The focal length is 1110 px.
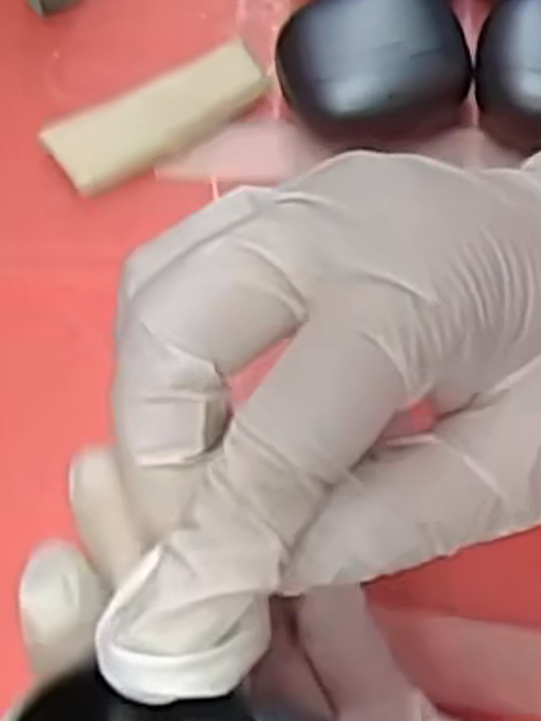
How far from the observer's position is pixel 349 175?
202mm

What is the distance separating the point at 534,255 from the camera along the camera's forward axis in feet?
0.619

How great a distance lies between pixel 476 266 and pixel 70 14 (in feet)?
0.761

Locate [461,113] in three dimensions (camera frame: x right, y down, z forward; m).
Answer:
(0.059, -0.077, 0.336)

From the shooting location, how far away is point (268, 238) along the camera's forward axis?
0.190 m

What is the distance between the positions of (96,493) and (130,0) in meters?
0.216

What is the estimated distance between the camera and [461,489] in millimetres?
191

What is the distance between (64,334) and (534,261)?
17.2 cm

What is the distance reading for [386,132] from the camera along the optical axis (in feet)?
1.081

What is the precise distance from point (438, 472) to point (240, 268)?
0.158 ft

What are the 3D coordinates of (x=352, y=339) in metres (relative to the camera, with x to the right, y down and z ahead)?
(0.013, -0.004, 0.177)

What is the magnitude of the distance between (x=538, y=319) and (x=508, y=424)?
0.019 m

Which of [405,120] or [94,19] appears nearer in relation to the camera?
[405,120]

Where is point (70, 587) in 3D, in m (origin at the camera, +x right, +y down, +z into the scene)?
(-0.033, 0.036, 0.194)

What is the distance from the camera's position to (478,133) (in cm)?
33.7

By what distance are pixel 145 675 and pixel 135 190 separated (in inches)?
7.53

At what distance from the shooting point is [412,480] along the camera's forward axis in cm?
19.2

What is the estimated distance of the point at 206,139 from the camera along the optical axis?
1.126 feet

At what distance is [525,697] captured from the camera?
0.916 ft
